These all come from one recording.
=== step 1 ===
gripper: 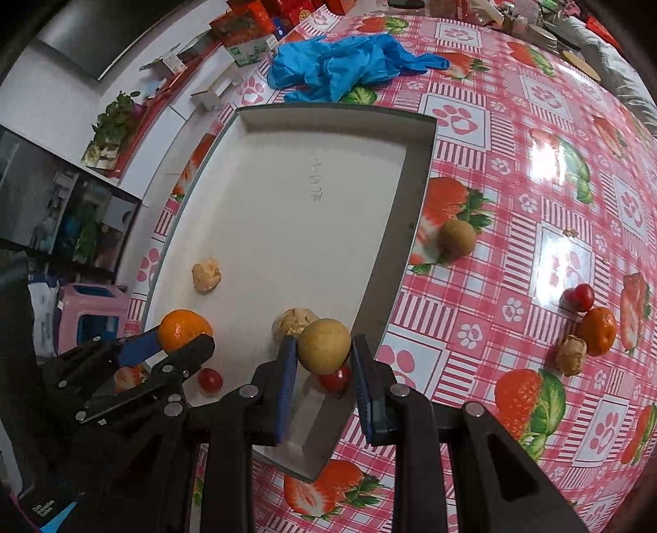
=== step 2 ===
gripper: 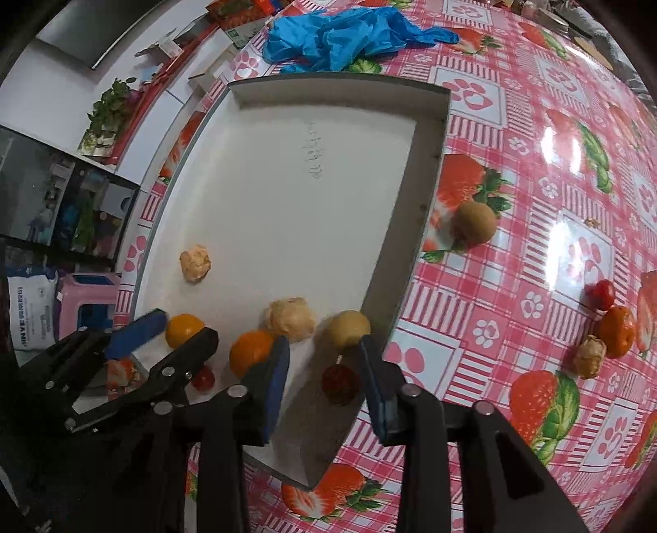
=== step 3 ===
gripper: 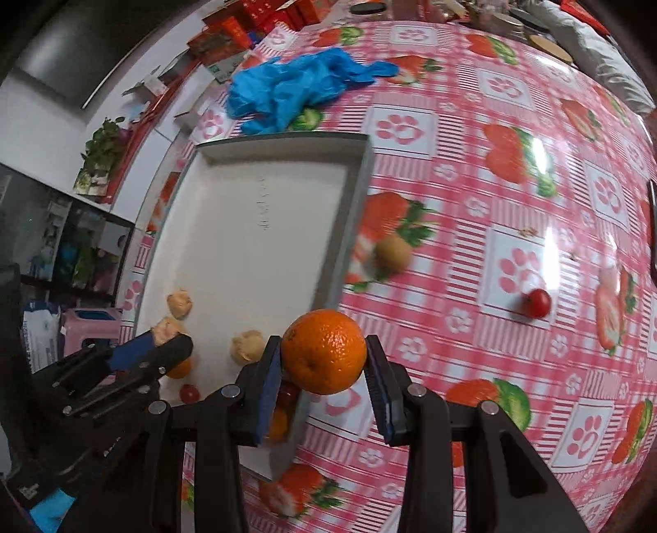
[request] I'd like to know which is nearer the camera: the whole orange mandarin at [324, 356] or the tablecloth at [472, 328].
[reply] The whole orange mandarin
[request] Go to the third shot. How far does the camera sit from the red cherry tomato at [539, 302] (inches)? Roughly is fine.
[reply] About 5 inches
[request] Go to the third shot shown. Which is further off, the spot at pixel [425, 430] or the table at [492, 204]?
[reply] The table at [492, 204]
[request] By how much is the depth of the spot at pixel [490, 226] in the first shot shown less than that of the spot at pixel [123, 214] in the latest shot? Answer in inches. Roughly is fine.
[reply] 35 inches
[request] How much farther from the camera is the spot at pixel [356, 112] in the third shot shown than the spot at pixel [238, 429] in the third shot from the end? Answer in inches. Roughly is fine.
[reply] 7 inches
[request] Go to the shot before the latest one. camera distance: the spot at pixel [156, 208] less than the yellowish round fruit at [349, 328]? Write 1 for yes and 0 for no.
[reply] 0
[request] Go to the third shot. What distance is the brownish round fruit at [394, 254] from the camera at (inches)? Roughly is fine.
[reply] About 7 inches
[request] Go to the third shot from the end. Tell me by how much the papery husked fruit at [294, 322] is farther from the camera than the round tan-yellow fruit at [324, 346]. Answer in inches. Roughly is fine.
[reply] About 2 inches
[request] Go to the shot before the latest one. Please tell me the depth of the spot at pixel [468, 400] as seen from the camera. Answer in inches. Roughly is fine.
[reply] About 5 inches
